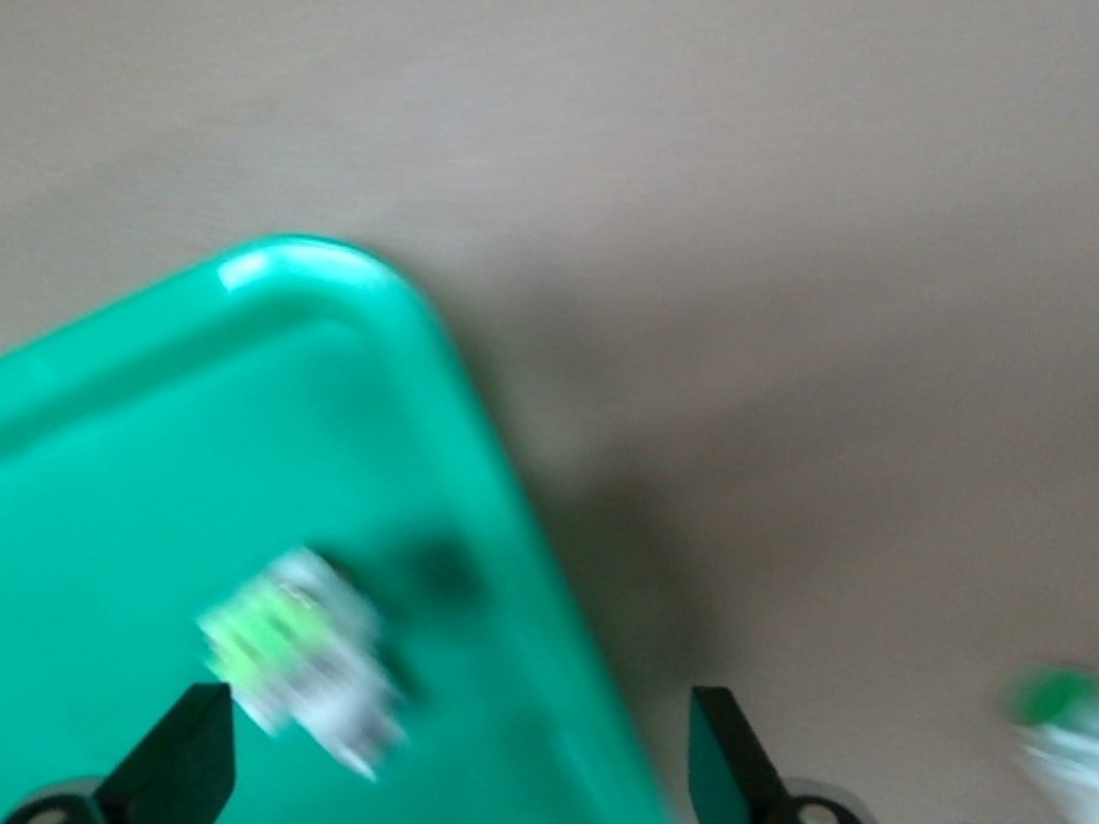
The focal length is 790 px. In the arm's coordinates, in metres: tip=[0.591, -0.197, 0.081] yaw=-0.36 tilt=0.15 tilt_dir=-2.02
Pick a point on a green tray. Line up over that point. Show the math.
Green tray: pixel (43, 580)
Where the gripper would land: (480, 574)
Offset right in the picture ≈ -0.143 m
Offset up in the picture ≈ -0.010 m
Picture right, in the arm's axes = (cos(yaw), sin(yaw)) = (cos(-0.36), sin(-0.36)) = (0.936, -0.352)
Picture up, in the arm's axes = (-sin(yaw), cos(yaw)) = (0.352, 0.936)
Move = offset right × picture right + offset up × picture up = -0.143 × (0.936, -0.352) + (-0.010) × (0.352, 0.936) = (-0.137, 0.041) m
New position = tip + move = (0.591, -0.197) + (-0.137, 0.041) = (0.454, -0.156) m
Length of the move = √((-0.137)² + 0.041²) = 0.143 m
Already lined up (within 0.02 m)? 0.143 ≥ 0.02, so no
